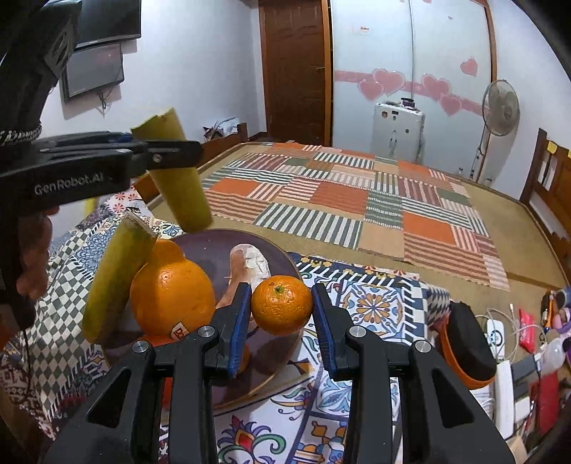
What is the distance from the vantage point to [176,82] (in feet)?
4.12

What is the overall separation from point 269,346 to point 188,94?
6.316ft

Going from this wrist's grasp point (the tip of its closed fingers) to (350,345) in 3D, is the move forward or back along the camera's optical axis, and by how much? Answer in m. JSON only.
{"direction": "back", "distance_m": 0.058}

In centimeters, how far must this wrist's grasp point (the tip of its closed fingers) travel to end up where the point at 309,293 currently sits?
2.3

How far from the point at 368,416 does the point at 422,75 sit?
6.796 ft

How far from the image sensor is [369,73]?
52.68 inches

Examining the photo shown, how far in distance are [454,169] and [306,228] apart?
182.6cm

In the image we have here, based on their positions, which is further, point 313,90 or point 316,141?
point 316,141

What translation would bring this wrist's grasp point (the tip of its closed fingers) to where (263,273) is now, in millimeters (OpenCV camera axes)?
(-13, -7, 49)

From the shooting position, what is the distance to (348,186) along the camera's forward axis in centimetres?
76.2

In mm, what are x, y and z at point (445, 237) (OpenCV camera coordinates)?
(492, 3, 518)

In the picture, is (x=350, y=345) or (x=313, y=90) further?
(x=313, y=90)

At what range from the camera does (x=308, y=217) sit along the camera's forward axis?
2.035ft

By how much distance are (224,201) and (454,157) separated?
1936 millimetres

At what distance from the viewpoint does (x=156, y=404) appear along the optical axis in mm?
51

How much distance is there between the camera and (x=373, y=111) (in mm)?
1535

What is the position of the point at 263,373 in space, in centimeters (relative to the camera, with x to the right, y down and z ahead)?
(-1.0, 8.8, 12.3)

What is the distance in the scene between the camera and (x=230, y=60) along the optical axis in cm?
169.3

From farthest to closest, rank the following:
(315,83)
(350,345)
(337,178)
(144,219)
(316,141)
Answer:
(316,141) → (315,83) → (337,178) → (144,219) → (350,345)

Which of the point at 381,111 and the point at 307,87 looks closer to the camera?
the point at 381,111

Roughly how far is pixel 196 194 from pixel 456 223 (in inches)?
30.74

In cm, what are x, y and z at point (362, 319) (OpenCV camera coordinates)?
(7.3, 7.2, 17.4)

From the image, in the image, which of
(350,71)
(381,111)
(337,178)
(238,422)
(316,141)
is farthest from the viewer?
(316,141)

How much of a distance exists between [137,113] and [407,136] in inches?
72.13

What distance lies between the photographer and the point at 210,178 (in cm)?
88.5

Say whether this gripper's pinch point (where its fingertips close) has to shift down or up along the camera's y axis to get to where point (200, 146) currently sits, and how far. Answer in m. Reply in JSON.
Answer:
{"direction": "up", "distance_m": 0.096}

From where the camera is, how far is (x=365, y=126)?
64.71 inches
